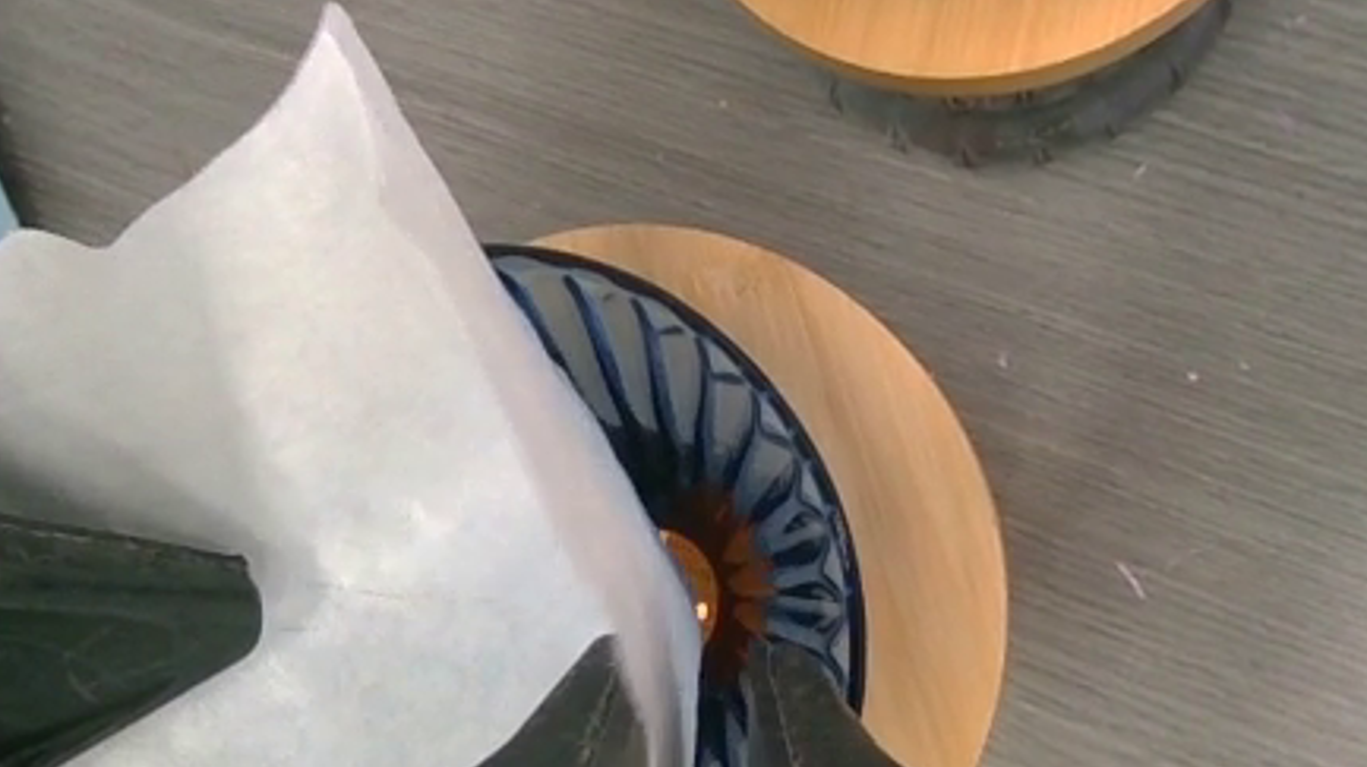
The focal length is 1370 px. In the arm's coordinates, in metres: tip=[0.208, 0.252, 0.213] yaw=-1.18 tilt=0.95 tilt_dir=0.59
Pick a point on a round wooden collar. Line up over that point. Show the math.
Round wooden collar: pixel (907, 490)
Spot straight below the gripper: (923, 615)
Gap right in the picture ≈ 0.016 m
Gap up in the picture ≈ 0.023 m
Picture right, in the arm's axes = (cos(yaw), sin(yaw)) = (cos(-1.18), sin(-1.18)) = (0.381, -0.925)
Picture up, in the arm's axes = (-sin(yaw), cos(yaw)) = (0.925, 0.381)
Move = gap right × picture right + gap up × picture up = 0.016 × (0.381, -0.925) + 0.023 × (0.925, 0.381) = (0.027, -0.006) m
Goal = tip + move = (0.208, 0.252) + (0.027, -0.006) = (0.235, 0.246) m
Distance to move = √(0.027² + (-0.006)²) = 0.028 m
Lined up to begin with (within 0.02 m)? 0.028 ≥ 0.02, so no
